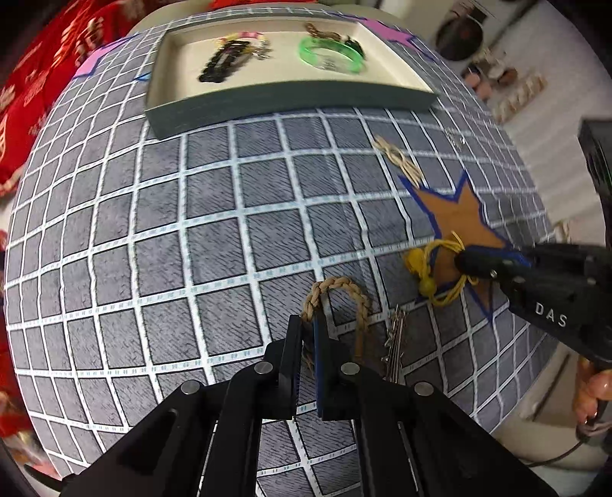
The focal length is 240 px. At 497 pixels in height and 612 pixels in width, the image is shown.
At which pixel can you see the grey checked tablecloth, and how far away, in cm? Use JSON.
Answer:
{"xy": [191, 237], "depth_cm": 13.4}

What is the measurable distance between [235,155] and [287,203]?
5.5 cm

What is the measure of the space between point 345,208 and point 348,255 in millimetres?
34

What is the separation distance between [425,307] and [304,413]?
0.365ft

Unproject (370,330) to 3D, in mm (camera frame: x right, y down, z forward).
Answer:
(39, 44, 143)

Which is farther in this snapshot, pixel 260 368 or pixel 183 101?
pixel 183 101

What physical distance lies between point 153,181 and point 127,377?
137 mm

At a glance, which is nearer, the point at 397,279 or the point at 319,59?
the point at 397,279

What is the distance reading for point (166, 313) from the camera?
12.1 centimetres

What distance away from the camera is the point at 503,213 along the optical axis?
0.677ft

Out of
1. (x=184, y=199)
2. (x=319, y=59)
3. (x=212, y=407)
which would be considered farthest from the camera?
(x=319, y=59)

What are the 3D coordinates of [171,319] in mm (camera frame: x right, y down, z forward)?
(-82, 35, 121)

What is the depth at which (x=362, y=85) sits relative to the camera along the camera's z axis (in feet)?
0.52

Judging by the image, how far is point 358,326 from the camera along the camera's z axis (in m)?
0.14

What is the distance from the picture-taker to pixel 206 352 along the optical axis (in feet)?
0.40

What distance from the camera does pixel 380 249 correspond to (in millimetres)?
158

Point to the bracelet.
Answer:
(336, 302)

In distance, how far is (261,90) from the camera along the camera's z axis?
140 mm

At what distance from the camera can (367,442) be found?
0.04 metres
